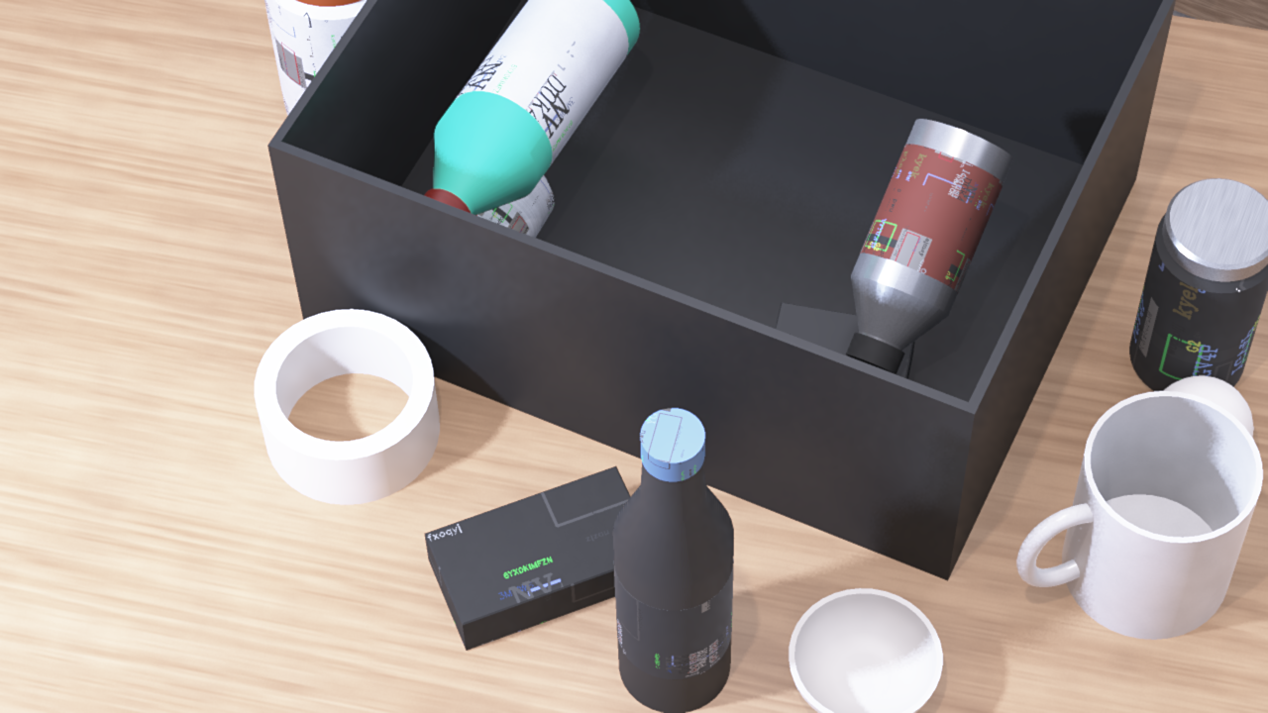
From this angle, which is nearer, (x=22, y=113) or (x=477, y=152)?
(x=477, y=152)

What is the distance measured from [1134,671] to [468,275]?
41.3cm

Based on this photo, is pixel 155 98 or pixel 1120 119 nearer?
pixel 1120 119

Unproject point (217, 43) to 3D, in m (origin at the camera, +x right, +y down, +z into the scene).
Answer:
(-0.258, -0.195, 1.741)

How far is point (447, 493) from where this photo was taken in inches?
61.40

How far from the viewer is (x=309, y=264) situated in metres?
1.56

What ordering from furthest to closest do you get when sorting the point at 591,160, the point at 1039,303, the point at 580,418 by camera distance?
the point at 591,160 > the point at 580,418 > the point at 1039,303

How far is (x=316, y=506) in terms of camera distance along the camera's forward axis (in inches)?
61.28

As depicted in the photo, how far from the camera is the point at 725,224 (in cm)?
165.5

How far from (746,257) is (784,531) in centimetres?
18.3

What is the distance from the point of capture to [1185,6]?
9.196 ft

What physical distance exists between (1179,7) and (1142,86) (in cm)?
131.5

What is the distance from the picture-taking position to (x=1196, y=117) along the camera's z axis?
169.7cm

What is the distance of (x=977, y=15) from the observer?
1610 millimetres

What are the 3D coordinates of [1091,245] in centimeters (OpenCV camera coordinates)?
(25.7, -6.3, 157.9)

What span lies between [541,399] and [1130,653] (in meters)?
0.35

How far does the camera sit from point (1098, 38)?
1580 millimetres
